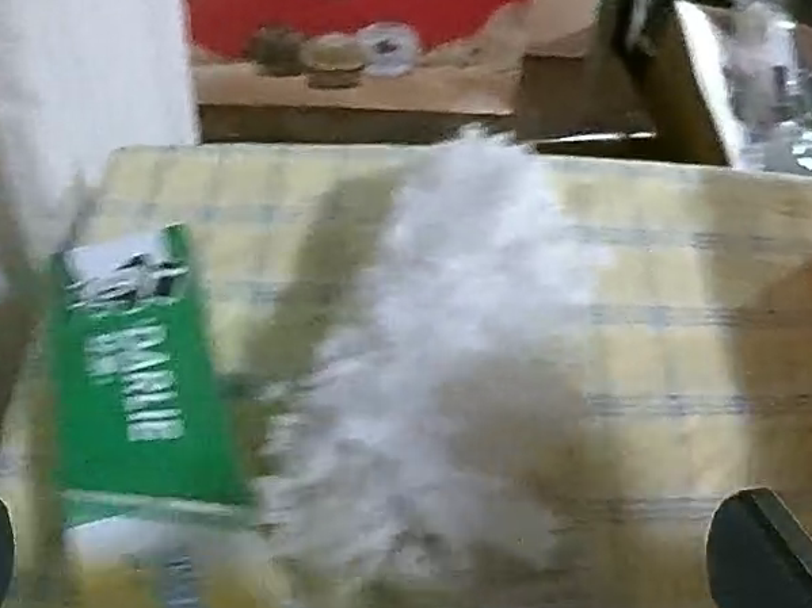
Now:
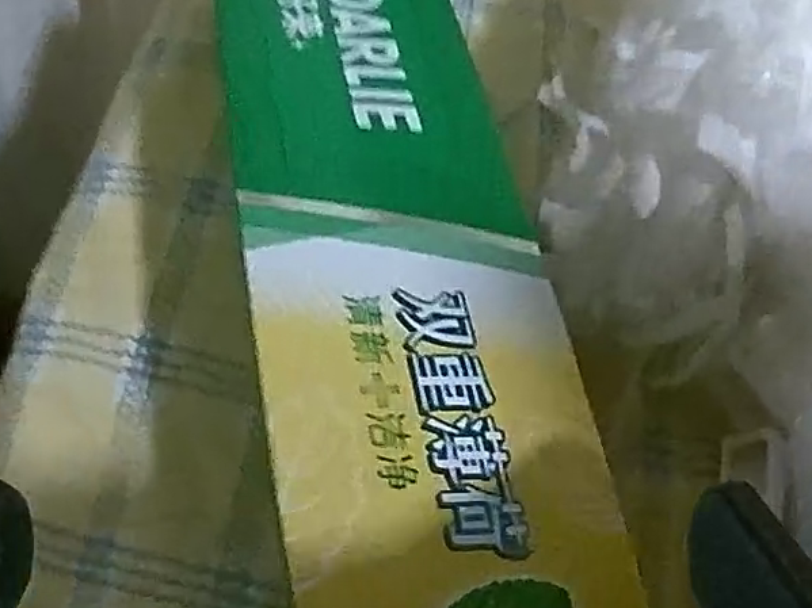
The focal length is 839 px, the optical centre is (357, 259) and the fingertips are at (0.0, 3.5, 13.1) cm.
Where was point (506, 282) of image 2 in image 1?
[223, 537]
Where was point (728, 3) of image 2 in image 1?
[395, 307]
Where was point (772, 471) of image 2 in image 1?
out of view
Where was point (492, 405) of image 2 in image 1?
out of view
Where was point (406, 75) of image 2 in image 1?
[170, 395]
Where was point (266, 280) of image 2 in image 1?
[78, 546]
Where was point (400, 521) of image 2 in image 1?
out of view
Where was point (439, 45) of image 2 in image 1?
[198, 368]
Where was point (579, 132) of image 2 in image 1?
[282, 426]
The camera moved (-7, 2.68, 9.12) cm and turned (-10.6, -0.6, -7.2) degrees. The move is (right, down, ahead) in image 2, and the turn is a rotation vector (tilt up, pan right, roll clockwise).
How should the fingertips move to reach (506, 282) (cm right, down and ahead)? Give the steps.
Match in image 1: (223, 537)
Lens distortion: small
With the camera's turn undone = (223, 537) rotated by (10.6, 0.6, 7.2) degrees = (214, 356)
Disparity in x = 214 - 506 = -292 px
Pixels from centre = 214 - 357 = -143 px
Depth = (focal length * move right - pixels from centre * move ahead) / disparity = (839 * (-7) - (-143) * 9.12) / (-292) = (-5873 - (-1304.16)) / (-292) = -4568.84 / (-292) = 15.6 cm
Right of the camera = (x - centre x) * depth / focal length = (506 - 357) * 15.6 / 839 = 2.8 cm
Down from the camera = (y - centre y) * depth / focal length = (282 - 259) * 15.6 / 839 = 0.4 cm
Offset = (right, down, depth) - fingertips = (2.8, 0.4, 15.6) - (0.0, 3.5, 13.1) = (2.8, -3.1, 2.5) cm
Would the fingertips close on that exact spot? no
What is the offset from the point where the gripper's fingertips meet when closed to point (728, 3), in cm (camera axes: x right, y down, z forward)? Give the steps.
Match in image 1: (395, 307)
Lens distortion: too large to triangulate
Estimated depth ~ 17.5 cm
Right of the camera ~ 8.6 cm
Down from the camera ~ -5.9 cm
Offset = (right, down, depth) - fingertips = (8.6, -5.9, 17.5) - (0.0, 3.5, 13.1) = (8.6, -9.4, 4.4) cm
Would the fingertips close on that exact spot? no
